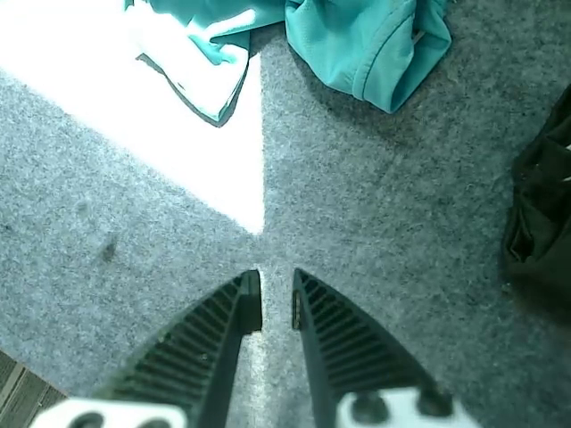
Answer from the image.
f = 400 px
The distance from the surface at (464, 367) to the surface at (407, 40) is 198 millimeters.
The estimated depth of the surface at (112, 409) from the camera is 73 millimeters.
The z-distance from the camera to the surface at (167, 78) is 283 millimeters.
